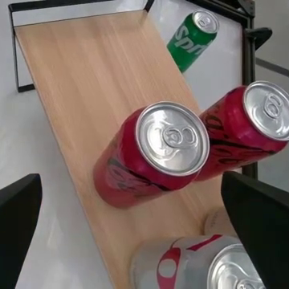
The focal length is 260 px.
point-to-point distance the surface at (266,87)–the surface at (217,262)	15 centimetres.
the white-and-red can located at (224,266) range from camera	17 centimetres.
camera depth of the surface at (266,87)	24 centimetres.
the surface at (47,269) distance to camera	36 centimetres.
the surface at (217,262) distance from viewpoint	17 centimetres.
